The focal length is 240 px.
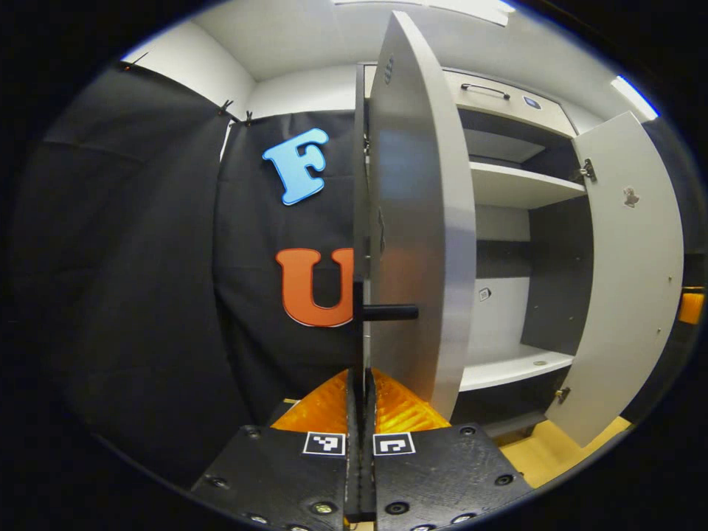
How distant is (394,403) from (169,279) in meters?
0.715

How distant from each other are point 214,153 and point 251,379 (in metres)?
1.004

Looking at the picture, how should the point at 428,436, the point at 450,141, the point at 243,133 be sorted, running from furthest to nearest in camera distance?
the point at 243,133 > the point at 450,141 > the point at 428,436

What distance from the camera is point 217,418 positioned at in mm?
582

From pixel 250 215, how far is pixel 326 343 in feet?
1.963

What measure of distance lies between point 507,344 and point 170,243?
3.543ft

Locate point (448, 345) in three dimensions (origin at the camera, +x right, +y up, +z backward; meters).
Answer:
(0.047, -0.046, -0.106)

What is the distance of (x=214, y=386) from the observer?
628 millimetres

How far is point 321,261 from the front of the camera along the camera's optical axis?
81.7 cm

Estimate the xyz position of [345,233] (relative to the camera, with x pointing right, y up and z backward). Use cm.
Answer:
(-3.0, 12.8, -82.5)

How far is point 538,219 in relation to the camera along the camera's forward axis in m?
0.508

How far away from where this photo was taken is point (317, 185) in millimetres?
821

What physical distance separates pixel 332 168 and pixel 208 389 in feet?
3.346

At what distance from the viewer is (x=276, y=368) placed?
0.805 m

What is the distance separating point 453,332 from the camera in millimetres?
106

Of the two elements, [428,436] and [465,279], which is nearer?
[428,436]

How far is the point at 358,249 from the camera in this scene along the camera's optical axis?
31.3cm

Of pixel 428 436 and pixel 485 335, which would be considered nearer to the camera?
pixel 428 436

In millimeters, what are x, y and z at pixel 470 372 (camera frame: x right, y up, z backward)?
(248, -262, -413)

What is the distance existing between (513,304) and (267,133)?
1170 mm

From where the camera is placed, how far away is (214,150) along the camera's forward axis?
2.181ft

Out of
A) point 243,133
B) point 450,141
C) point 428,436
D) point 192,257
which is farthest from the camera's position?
point 243,133

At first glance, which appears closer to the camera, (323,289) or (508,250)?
(508,250)
